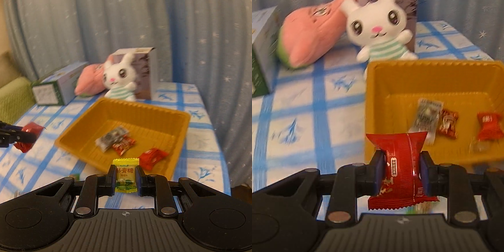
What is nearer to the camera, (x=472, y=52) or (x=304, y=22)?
(x=304, y=22)

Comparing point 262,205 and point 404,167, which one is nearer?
point 262,205

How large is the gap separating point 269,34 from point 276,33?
0.231 ft

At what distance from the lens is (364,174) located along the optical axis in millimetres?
105

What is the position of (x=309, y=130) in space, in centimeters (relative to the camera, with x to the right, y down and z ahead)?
(-12.3, 0.9, 37.4)

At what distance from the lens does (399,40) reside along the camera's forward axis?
15.93 inches

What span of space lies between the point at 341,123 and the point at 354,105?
48 mm

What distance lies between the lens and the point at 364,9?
37.7 centimetres

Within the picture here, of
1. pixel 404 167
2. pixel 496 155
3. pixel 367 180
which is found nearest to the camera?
pixel 367 180

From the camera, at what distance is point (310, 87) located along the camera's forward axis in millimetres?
449

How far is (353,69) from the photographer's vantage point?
1.587ft

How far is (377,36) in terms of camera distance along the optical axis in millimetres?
391

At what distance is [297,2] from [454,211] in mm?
750

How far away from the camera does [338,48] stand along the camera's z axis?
1.823ft

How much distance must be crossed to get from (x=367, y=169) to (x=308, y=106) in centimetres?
33.3

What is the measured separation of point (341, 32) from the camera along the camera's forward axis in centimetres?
46.9

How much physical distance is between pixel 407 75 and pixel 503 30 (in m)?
0.534

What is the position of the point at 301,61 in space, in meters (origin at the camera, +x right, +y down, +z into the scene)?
(-0.163, -0.130, 0.417)

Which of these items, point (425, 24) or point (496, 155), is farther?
point (425, 24)

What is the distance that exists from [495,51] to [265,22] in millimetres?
789

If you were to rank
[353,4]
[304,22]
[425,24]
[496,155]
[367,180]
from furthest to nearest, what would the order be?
[425,24] > [304,22] > [353,4] > [496,155] > [367,180]

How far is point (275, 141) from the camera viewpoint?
1.175 ft

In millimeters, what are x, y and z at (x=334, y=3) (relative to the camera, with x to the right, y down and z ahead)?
(-107, -273, 425)
